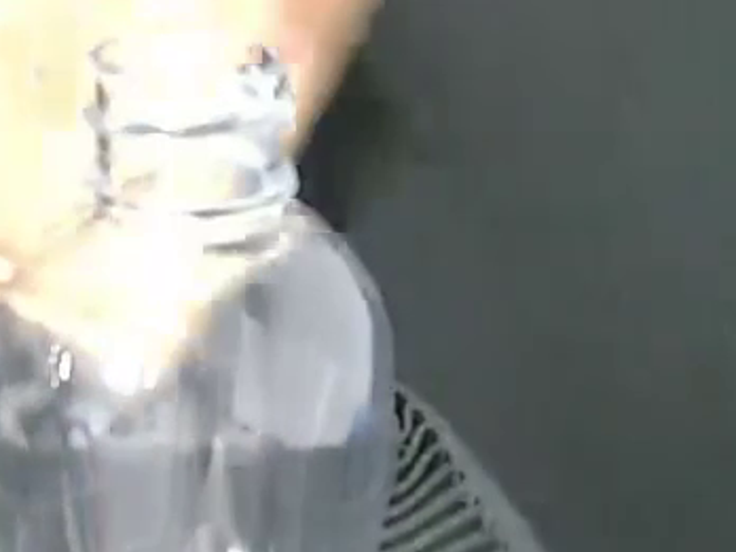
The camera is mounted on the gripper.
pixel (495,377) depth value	30.9 centimeters
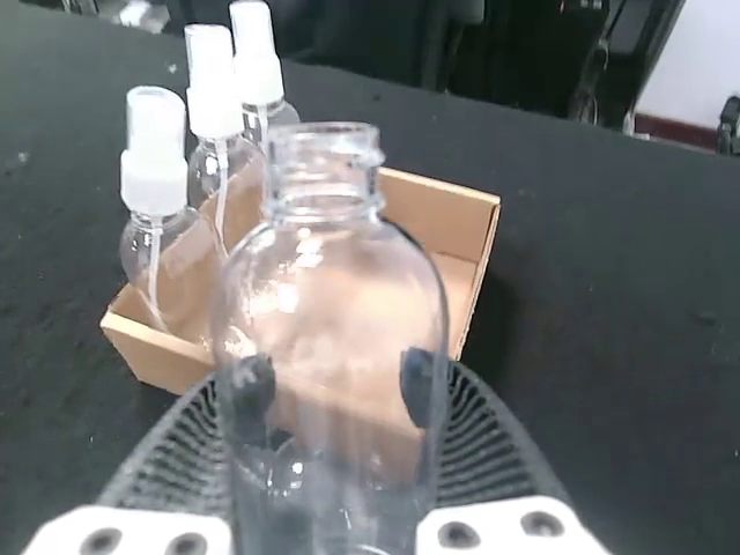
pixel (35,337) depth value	27.8 centimeters
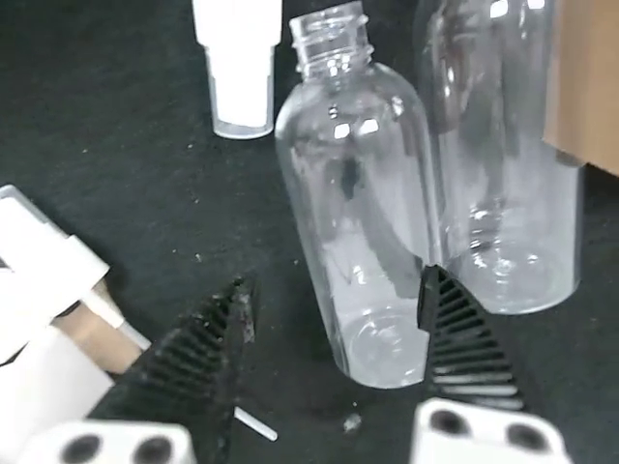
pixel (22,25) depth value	12.6 centimeters
